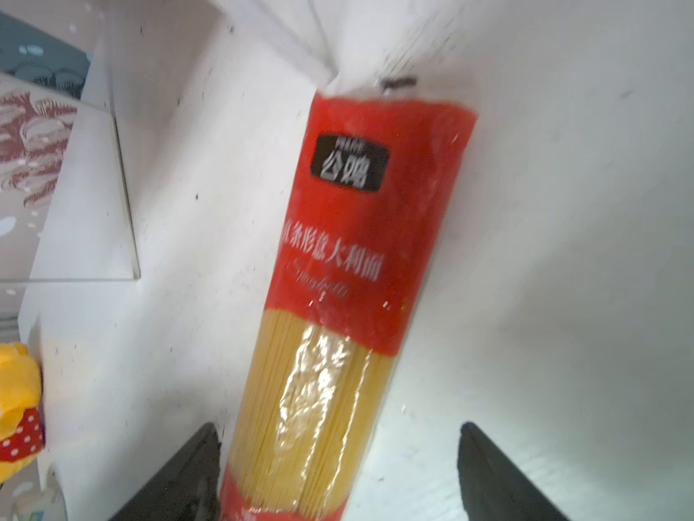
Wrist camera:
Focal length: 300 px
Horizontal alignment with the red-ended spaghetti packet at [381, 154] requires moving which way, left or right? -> Right, as far as I can tell.
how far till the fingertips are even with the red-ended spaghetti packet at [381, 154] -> Close to 7.5 cm.
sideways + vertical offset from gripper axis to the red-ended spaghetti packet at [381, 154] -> The gripper should go 2.0 cm right and 6.9 cm up.
